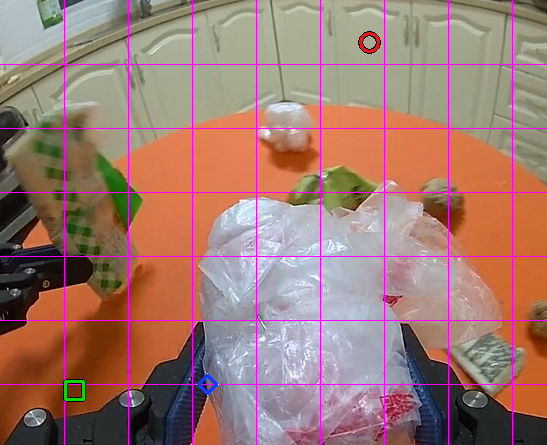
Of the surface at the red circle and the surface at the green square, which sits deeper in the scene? That would be the surface at the red circle.
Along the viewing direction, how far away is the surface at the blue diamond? Approximately 9.6 cm.
